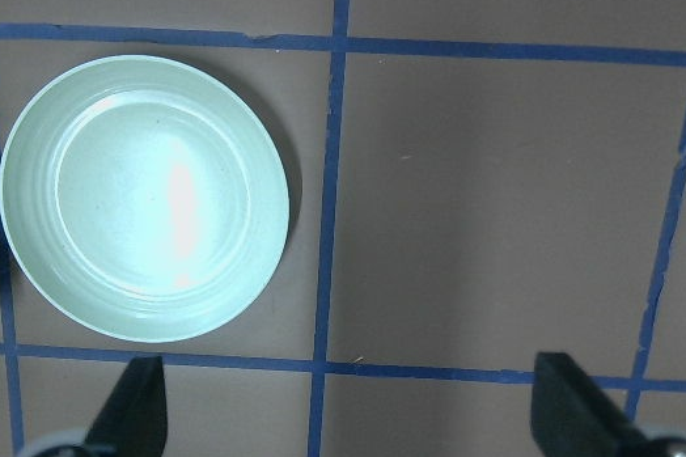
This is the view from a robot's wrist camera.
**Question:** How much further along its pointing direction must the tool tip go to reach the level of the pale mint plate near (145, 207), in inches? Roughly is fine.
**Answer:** 11

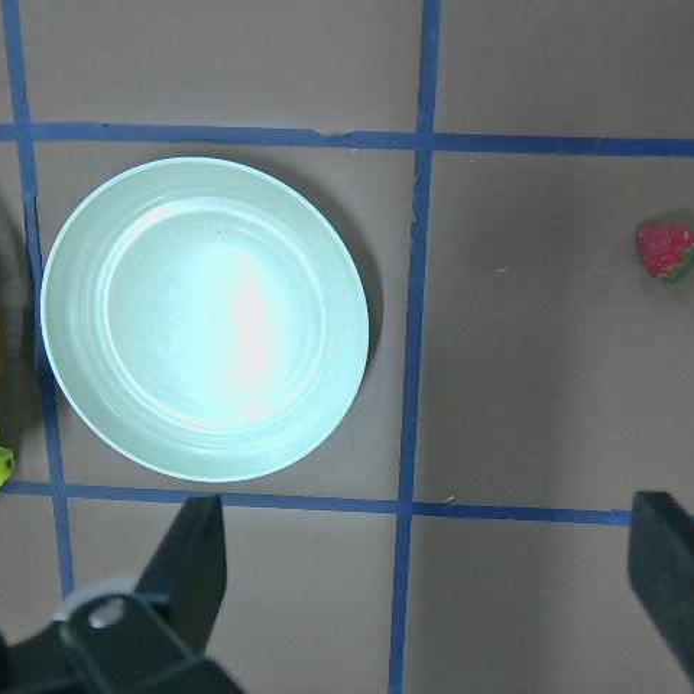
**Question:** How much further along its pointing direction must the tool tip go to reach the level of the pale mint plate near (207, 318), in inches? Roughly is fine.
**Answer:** 10

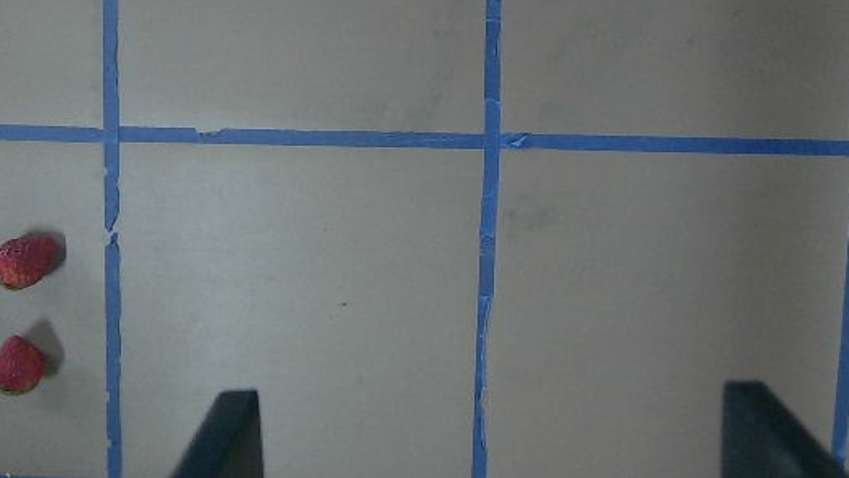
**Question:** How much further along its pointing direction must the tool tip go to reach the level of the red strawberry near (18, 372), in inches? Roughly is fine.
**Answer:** 12

